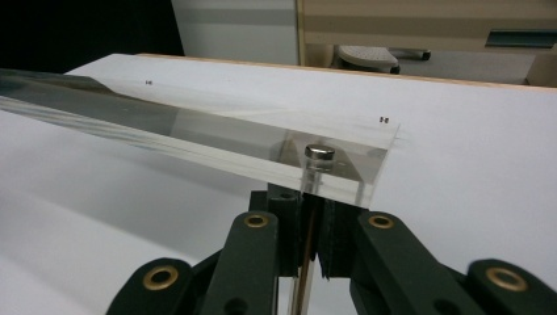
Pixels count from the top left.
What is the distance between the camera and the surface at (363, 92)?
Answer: 36.1 centimeters
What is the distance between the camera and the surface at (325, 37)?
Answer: 137.4 centimeters
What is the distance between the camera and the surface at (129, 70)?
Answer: 50.6 centimeters
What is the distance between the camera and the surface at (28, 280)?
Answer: 19.3 centimeters
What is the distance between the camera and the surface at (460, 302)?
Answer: 4.7 centimeters
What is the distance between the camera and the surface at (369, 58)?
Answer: 169.7 centimeters
